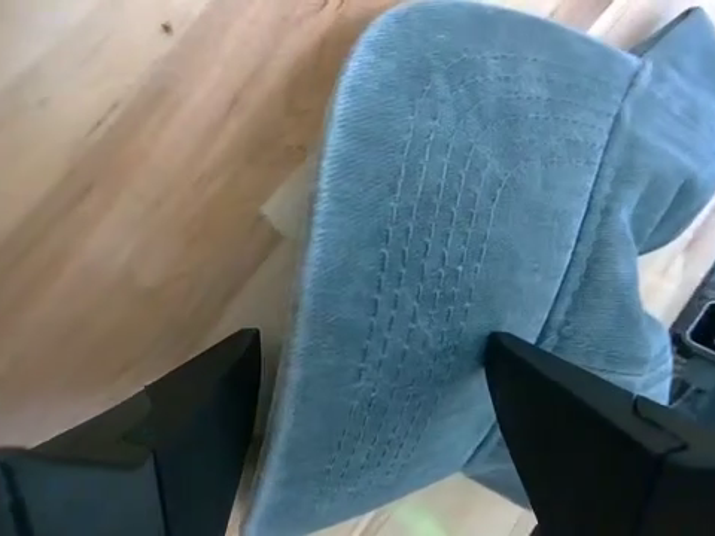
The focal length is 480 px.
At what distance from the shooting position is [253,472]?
10.3cm

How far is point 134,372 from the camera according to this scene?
0.315 ft

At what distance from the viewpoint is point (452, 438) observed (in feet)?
0.404

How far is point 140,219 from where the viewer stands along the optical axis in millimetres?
85

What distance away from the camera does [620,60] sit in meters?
0.129

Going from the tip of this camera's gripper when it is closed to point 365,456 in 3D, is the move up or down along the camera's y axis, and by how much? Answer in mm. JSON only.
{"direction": "down", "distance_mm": 23}

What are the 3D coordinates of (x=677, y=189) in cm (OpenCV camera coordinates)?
(9.6, -2.3, 14.8)

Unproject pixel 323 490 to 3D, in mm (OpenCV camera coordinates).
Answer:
(-8, 50, 106)

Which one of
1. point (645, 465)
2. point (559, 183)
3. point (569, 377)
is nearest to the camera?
point (645, 465)

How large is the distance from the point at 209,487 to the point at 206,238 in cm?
4.6

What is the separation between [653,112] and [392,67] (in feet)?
0.296

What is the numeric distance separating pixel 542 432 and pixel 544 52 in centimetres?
8.4

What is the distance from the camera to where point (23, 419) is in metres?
0.084

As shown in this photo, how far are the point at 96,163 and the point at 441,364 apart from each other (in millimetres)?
80

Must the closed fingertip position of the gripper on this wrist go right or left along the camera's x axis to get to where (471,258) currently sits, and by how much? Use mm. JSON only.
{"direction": "right", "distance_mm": 19}

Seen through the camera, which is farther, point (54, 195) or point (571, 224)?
point (571, 224)

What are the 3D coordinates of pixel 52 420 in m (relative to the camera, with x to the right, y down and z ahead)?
(-0.058, 0.029, 0.088)

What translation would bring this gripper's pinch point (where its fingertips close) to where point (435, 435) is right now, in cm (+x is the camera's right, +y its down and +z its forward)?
(1.3, 2.1, 0.9)

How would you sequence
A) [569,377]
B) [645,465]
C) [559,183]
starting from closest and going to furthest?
[645,465], [569,377], [559,183]

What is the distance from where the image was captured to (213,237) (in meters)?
0.096

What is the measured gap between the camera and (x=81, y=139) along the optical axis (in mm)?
74

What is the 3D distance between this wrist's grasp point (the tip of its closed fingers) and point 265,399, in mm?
29

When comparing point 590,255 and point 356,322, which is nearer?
point 356,322

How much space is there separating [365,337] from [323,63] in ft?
0.185

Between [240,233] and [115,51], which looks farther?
[240,233]

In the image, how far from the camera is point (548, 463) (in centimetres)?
8.3
